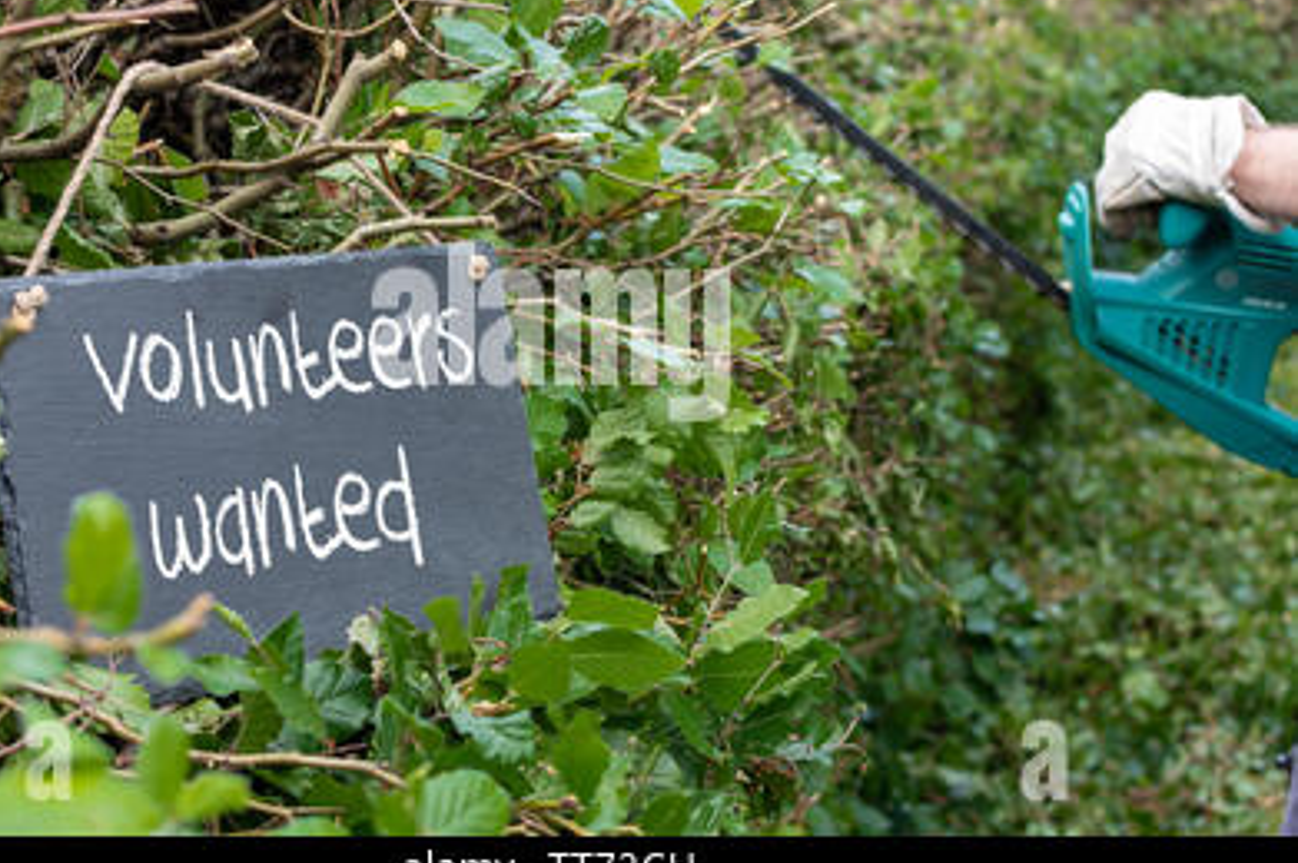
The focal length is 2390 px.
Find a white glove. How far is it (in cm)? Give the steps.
Position in the image: (1176, 160)
Edges: (1097, 187), (1266, 124)
Apparent size = √((1266 − 1097)² + (187 − 124)²) = 180 px
Real size ≈ 13.0 cm
Distance from the camera = focal length × real size / apparent size = 2390 × 13.0 / 180 = 172.6 cm
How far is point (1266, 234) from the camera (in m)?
1.732
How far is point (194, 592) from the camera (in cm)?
110.7
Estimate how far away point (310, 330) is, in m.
1.164
